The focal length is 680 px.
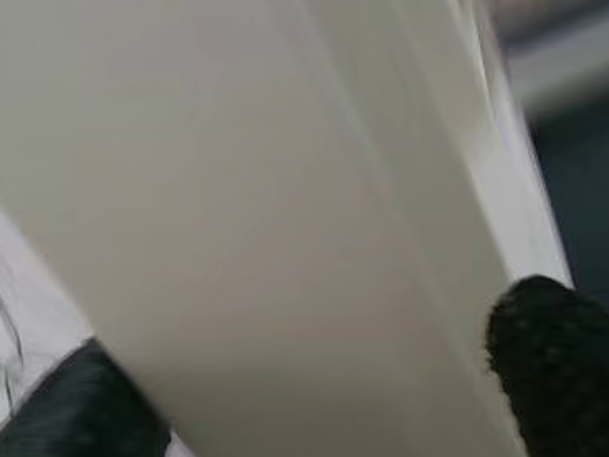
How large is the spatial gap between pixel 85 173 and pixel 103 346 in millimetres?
22

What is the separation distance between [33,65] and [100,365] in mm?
34

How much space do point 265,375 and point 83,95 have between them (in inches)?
1.49

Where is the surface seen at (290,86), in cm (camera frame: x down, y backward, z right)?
(-1.4, -6.8, -0.1)

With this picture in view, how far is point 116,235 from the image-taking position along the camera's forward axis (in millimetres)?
74

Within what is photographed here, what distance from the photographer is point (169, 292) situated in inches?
3.00

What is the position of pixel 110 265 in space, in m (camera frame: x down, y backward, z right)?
(0.004, -0.076, -0.022)

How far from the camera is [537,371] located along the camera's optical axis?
0.261ft

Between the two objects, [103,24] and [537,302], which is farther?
[537,302]

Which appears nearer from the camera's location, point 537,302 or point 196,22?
point 196,22

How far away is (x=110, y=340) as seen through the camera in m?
0.08

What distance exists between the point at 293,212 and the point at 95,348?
3.1 cm

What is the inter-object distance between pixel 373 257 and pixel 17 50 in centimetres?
4.3

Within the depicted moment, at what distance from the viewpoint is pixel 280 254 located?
74mm

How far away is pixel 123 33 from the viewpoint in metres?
0.07

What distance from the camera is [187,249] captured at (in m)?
0.07

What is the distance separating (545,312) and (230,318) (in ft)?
0.13

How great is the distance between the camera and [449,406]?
8.4 centimetres

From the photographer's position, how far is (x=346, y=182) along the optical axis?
7.1 centimetres

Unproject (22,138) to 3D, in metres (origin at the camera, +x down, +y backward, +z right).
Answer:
(-0.010, -0.071, -0.030)
